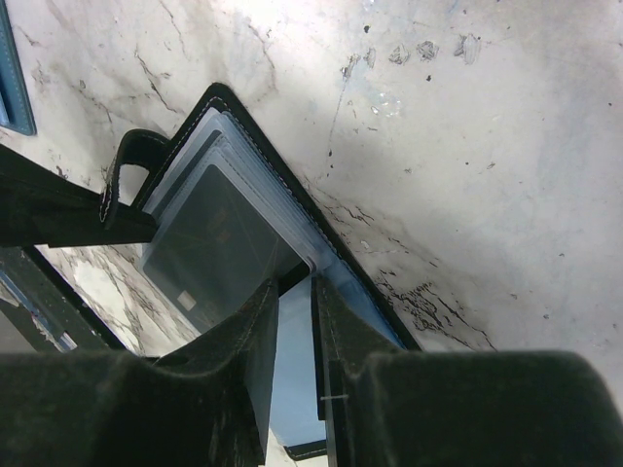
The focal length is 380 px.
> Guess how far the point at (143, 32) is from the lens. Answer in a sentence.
Seen from the camera, the point at (143, 32) lies at a depth of 15 cm.
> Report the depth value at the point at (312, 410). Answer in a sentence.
The camera is separated from the point at (312, 410) by 18 cm.
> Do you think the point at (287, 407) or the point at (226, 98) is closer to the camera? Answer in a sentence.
Checking the point at (287, 407) against the point at (226, 98), the one with less depth is the point at (226, 98).
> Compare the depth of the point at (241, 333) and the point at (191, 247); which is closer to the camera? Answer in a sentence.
Of the point at (241, 333) and the point at (191, 247), nearest the camera position is the point at (241, 333).
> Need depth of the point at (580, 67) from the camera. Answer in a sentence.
The z-distance from the camera to the point at (580, 67) is 9 cm.
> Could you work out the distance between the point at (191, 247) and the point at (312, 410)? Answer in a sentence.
Measured in 3D, the distance from the point at (191, 247) to the point at (312, 410) is 9 cm.
